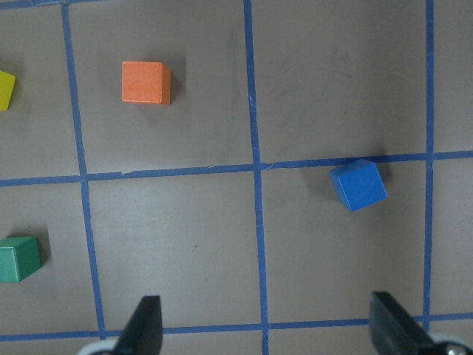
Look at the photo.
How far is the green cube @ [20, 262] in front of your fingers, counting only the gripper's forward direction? Around 29.0 centimetres to go.
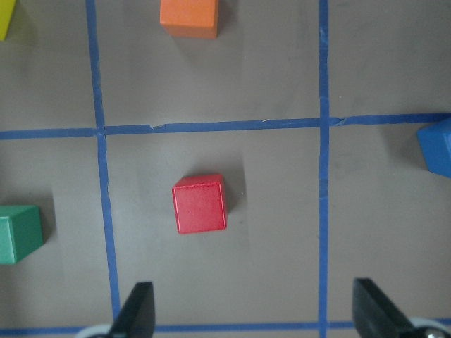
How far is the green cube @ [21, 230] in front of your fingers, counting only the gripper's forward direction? Around 18.0 centimetres to go.
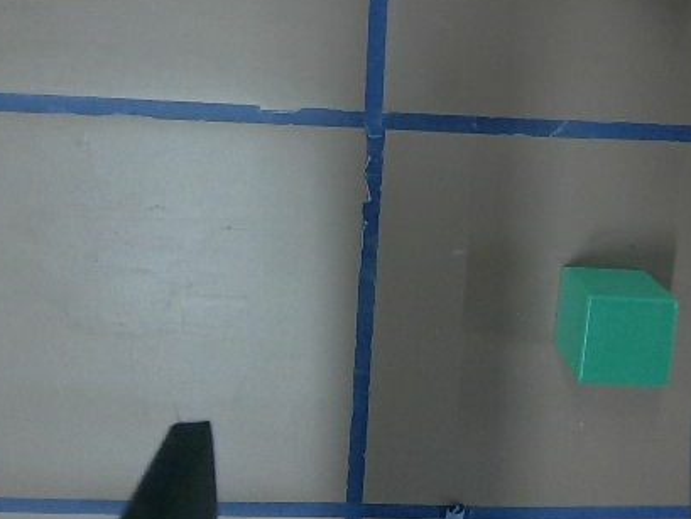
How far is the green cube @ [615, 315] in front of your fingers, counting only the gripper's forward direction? Around 24.4 centimetres to go.
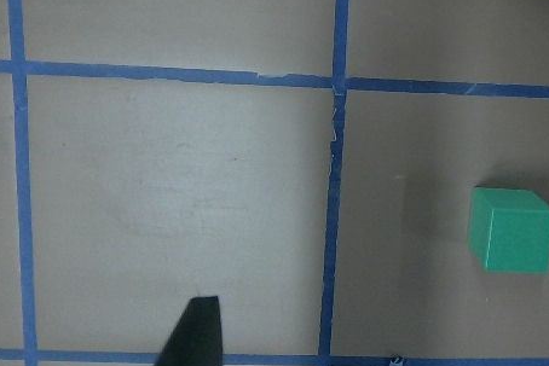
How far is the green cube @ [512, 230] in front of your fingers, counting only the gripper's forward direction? Around 24.5 centimetres to go.
